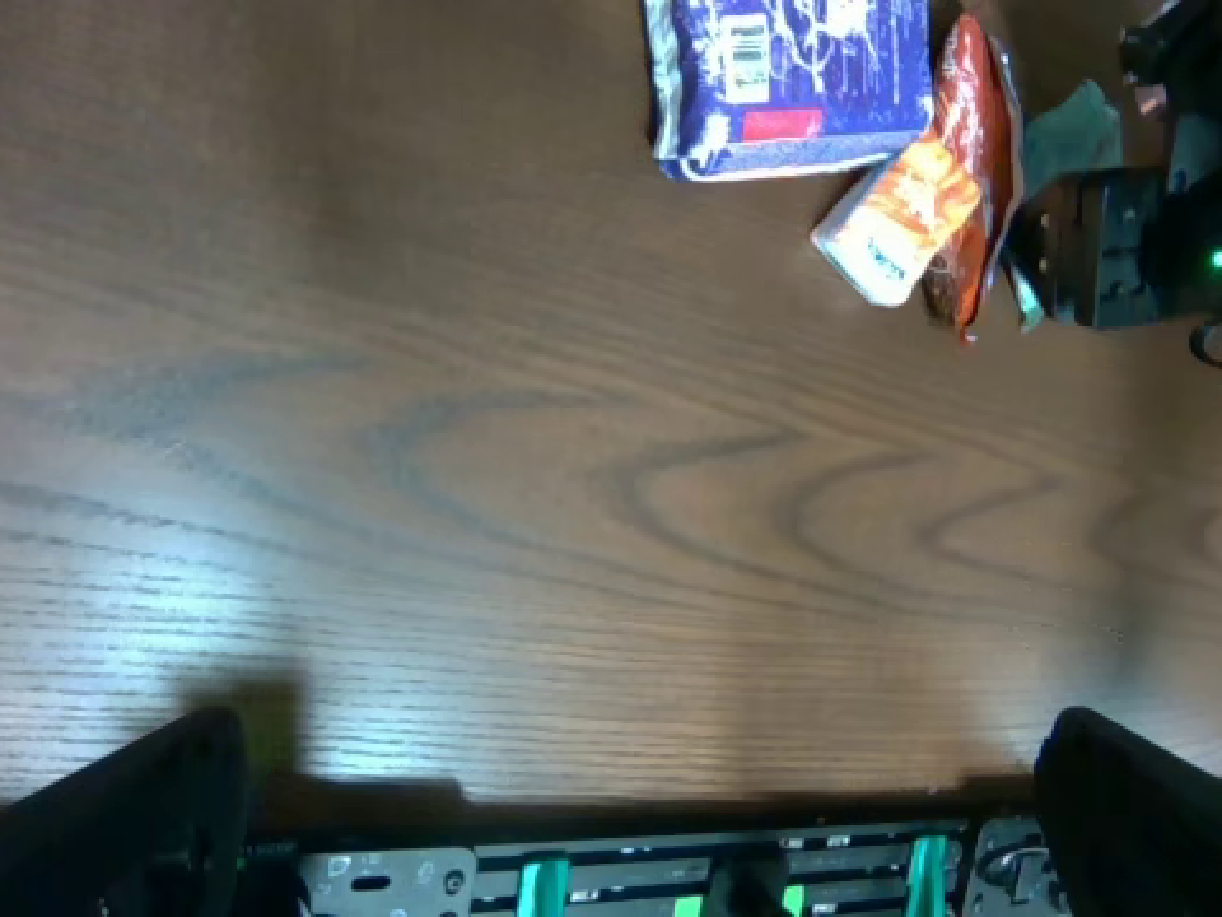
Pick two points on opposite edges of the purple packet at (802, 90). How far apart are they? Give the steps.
Real span ≈ 12.5 cm
Opposite edges: (658, 90), (933, 90)
Apparent span = 933 − 658 = 275 px
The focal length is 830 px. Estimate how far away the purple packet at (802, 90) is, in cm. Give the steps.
Distance = focal length × real span / apparent span = 830 × 12.5 / 275 = 37.7 cm
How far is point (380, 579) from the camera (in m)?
0.358
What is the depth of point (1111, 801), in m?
0.081
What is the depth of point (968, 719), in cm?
51.4
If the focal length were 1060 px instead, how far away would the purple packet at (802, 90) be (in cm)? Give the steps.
Distance = focal length × real span / apparent span = 1060 × 12.5 / 275 = 48.2 cm
